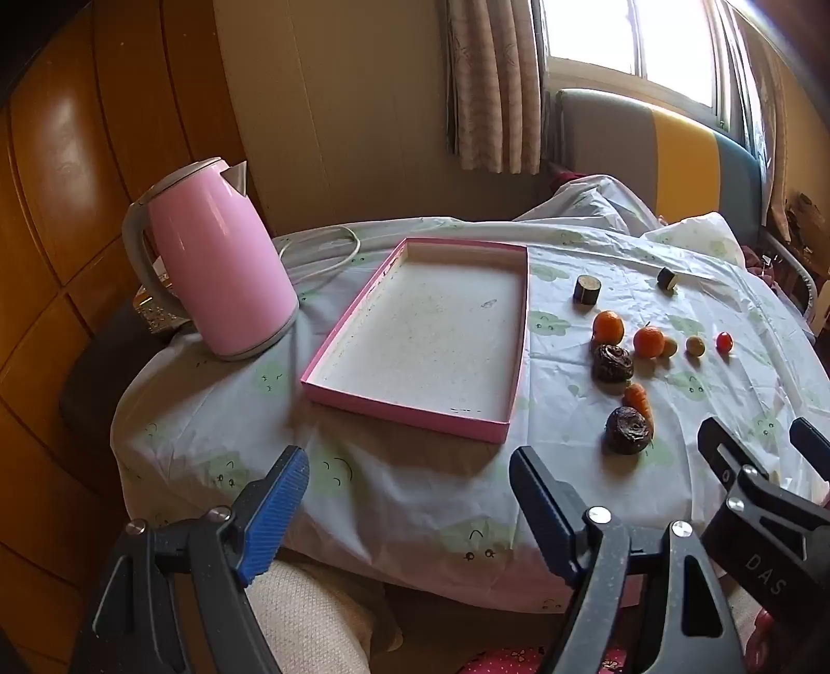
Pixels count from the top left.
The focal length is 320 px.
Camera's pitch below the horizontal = 41 deg
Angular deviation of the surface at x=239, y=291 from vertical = 6 deg
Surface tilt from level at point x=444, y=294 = 1 deg
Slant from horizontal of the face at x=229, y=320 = 84 deg
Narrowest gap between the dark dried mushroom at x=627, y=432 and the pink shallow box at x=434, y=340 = 8.6 centimeters
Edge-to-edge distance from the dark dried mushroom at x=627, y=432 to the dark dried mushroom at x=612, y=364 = 4.8 centimeters
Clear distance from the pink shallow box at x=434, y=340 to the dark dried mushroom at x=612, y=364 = 7.7 centimeters
